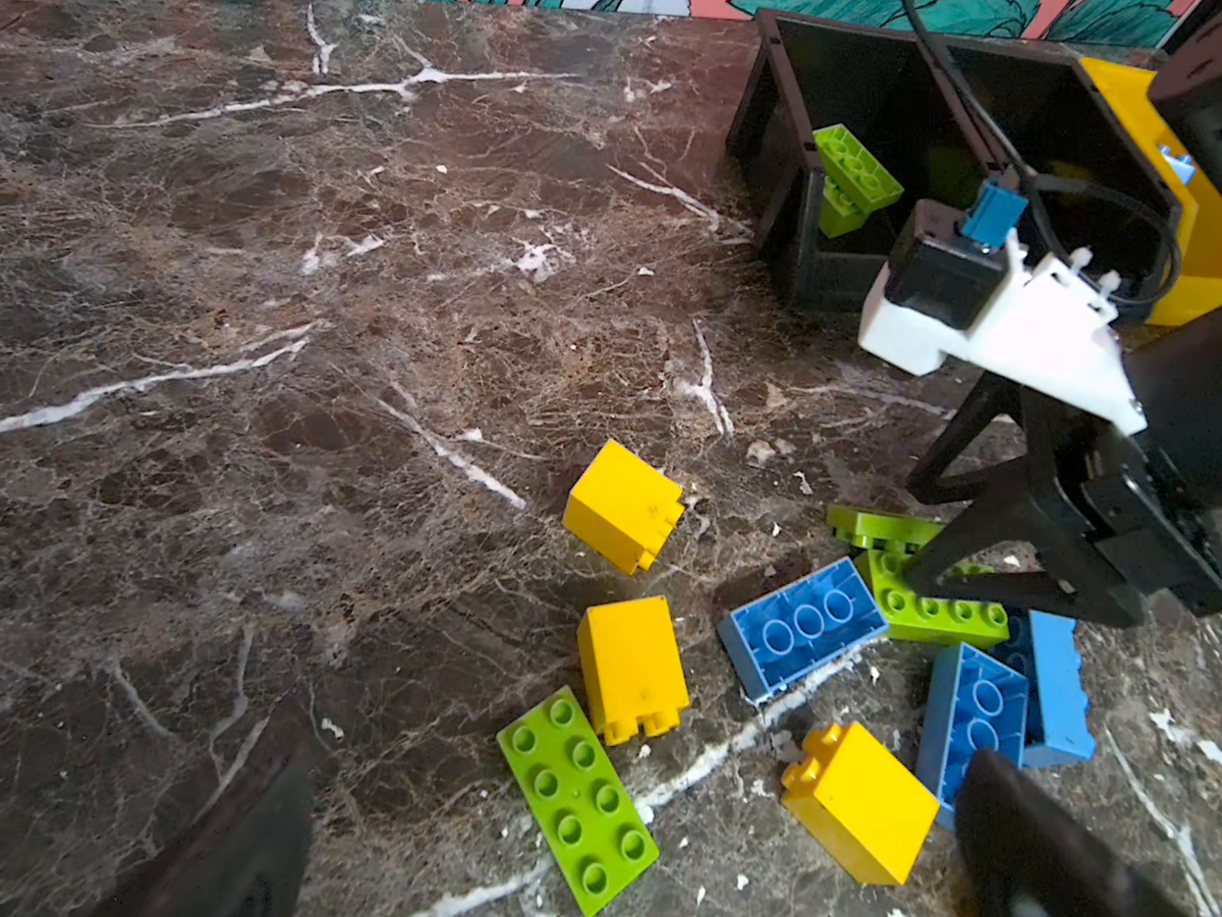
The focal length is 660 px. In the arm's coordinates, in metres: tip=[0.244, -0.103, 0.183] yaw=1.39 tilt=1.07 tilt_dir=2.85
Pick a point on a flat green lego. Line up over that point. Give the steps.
Flat green lego: at (577, 801)
Going straight down, the gripper lands at: (520, 851)
Error right in the picture ≈ 0.019 m
Error up in the picture ≈ 0.015 m
Picture right, in the arm's axes = (cos(yaw), sin(yaw)) = (cos(1.39), sin(1.39)) = (0.180, 0.984)
Picture up, in the arm's axes = (-sin(yaw), cos(yaw)) = (-0.984, 0.180)
Move = error right × picture right + error up × picture up = 0.019 × (0.180, 0.984) + 0.015 × (-0.984, 0.180) = (-0.011, 0.021) m
Target = tip + move = (0.244, -0.103) + (-0.011, 0.021) = (0.233, -0.082) m
Distance to move = √((-0.011)² + 0.021²) = 0.024 m
Lined up already (within 0.02 m)? 0.024 ≥ 0.02, so no
